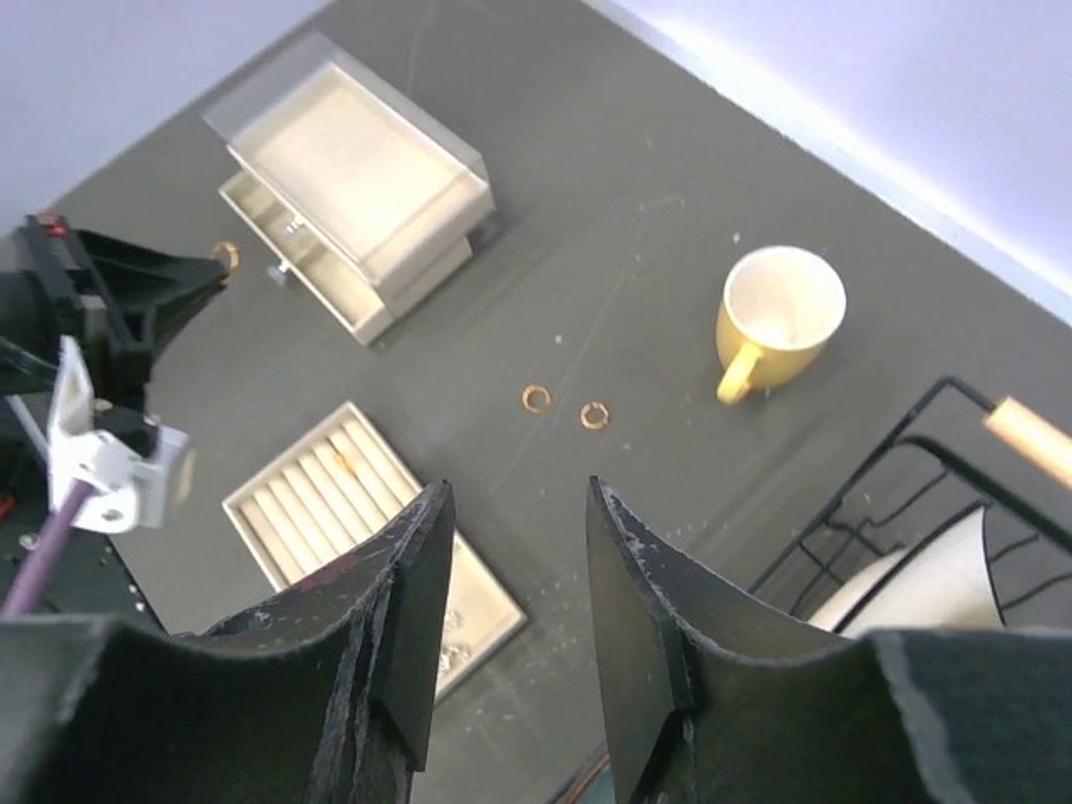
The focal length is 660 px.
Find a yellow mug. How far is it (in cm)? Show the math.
Location: (783, 297)
Opposite edges: (780, 247), (780, 384)
Apparent size = 384 - 247 = 137 px
Actual size: about 10.2 cm
Distance from the camera = focal length * actual size / apparent size = 660 * 10.2 / 137 = 49.1 cm
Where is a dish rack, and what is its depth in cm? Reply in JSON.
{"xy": [917, 484], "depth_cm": 49.9}
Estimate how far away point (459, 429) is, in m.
0.558
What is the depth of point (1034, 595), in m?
0.462
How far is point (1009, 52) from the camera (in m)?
0.457
